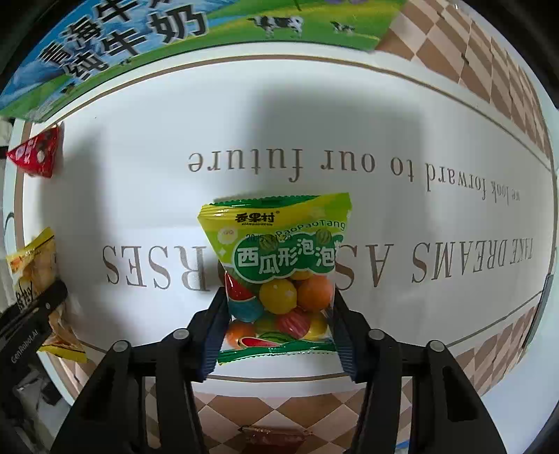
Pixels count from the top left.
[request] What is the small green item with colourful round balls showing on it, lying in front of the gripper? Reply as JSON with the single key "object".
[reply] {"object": "packet of round sweets or gumballs"}
[request] depth from camera for the spot at 217,68
(in centimetres) Digits only.
[reply] 11.1
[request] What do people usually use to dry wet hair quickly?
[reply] a hair dryer
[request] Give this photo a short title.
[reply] Gripper Reaching for a Sweet Packet
[request] Depth to the green gumball packet near 280,272, please. (in centimetres) Digits only.
[reply] 9.2
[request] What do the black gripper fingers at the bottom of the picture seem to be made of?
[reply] black plastic or rubber
